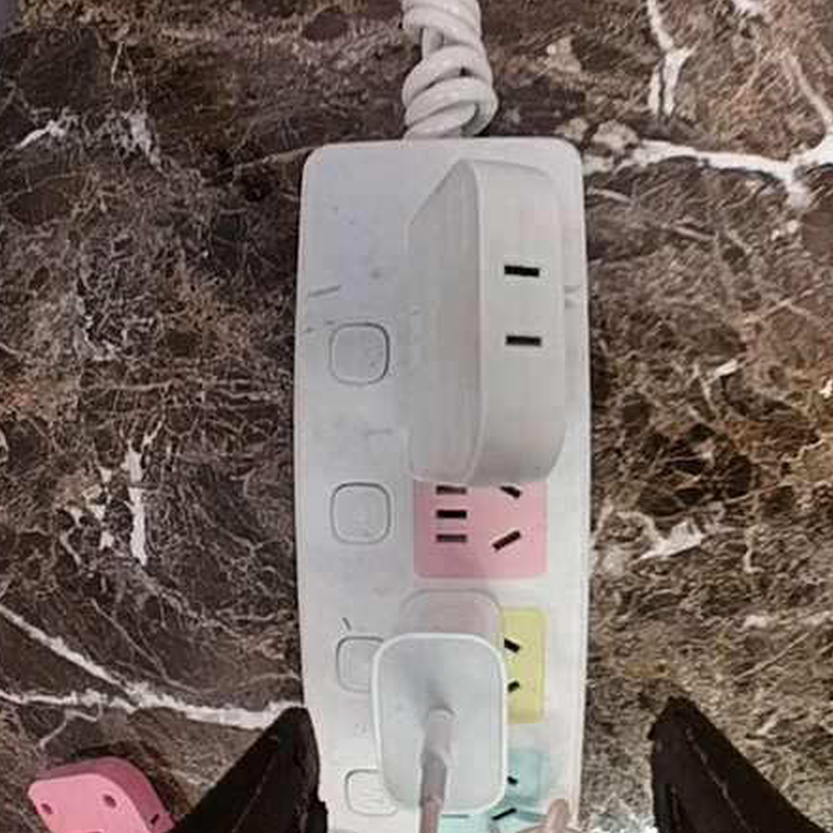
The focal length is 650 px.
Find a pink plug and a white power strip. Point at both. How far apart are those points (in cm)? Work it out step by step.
Pink plug: pixel (101, 801), depth ≈ 17.6 cm
White power strip: pixel (378, 531), depth ≈ 16.4 cm
Difference across the image ≈ 15.8 cm
Depth difference = 17.6 - 16.4 = 1.2 cm
Total distance = sqrt(difference across the image^2 + depth difference^2) = sqrt(15.8^2 + 1.2^2) = 15.8 cm
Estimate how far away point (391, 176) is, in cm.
16.9
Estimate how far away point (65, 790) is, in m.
0.176
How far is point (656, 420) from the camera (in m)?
0.194
